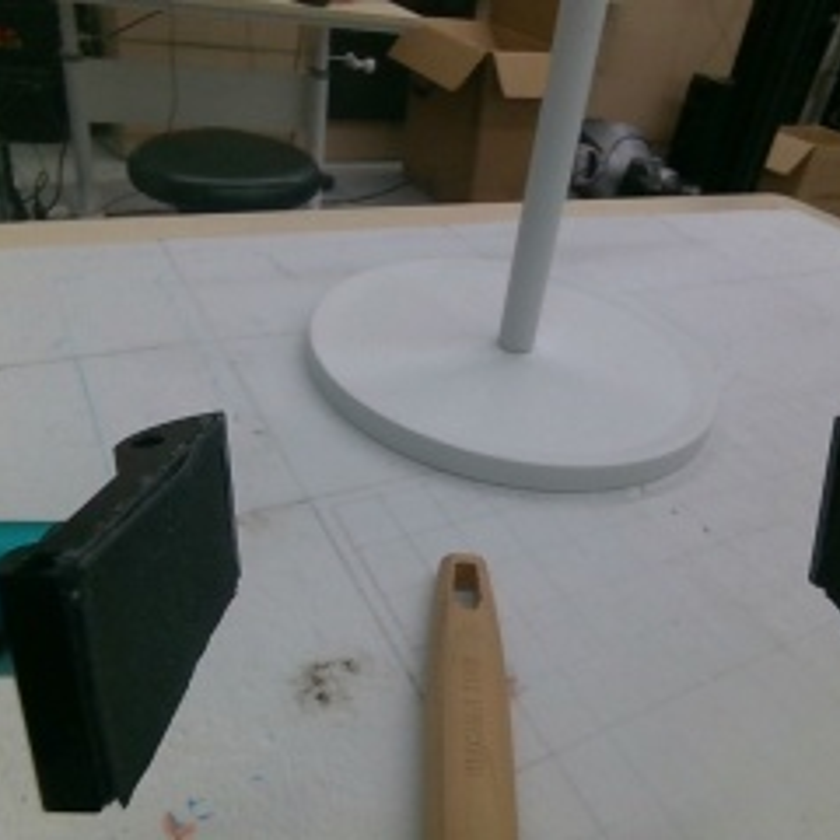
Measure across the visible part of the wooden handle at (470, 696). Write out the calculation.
Real size ≈ 2.4 cm
Endpoints: (425, 696), (512, 696)
Size in pixels = 512 − 425 = 87 px
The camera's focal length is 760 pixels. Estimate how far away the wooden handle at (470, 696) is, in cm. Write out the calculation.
Distance from the camera = focal length × real size / size in pixels = 760 × 2.4 / 87 = 21.0 cm
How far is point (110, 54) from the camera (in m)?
2.143
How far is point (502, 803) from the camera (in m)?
0.184
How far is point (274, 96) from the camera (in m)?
2.029
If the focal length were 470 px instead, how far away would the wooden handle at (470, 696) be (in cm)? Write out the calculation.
Distance from the camera = focal length × real size / size in pixels = 470 × 2.4 / 87 = 13.0 cm
